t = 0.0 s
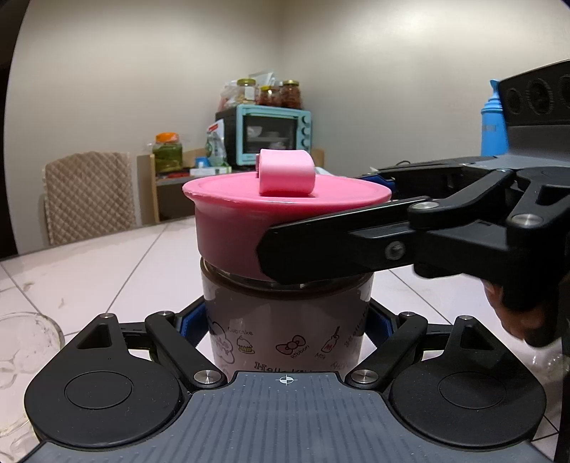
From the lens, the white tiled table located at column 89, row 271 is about 31.4 centimetres away.
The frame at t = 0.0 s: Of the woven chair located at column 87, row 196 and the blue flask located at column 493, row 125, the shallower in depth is the blue flask.
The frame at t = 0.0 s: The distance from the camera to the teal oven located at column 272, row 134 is 125.7 centimetres.
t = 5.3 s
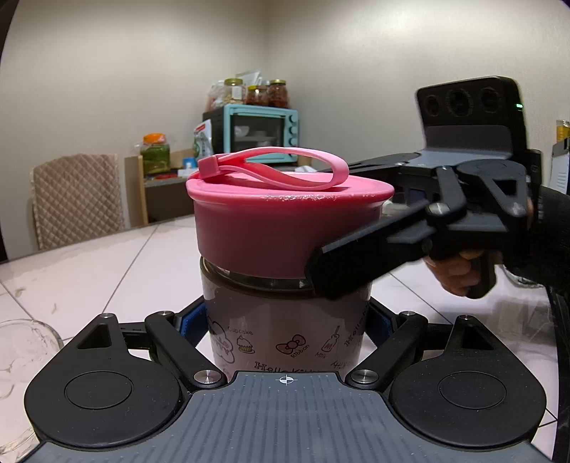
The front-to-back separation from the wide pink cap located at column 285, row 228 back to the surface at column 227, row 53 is 115.5 centimetres.
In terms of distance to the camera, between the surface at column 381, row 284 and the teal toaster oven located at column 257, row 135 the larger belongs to the teal toaster oven located at column 257, row 135.
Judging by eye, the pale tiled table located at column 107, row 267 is 33.2 centimetres from the camera.
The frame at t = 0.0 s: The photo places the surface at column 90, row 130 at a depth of 90.3 centimetres.
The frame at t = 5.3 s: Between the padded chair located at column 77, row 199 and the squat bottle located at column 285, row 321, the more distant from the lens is the padded chair.
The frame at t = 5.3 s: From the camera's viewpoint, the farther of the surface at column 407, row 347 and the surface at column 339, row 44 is the surface at column 339, row 44.
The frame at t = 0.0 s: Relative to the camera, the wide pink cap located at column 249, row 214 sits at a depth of 8.0 centimetres.
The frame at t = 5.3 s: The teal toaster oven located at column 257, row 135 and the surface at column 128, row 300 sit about 114.0 centimetres from each other.
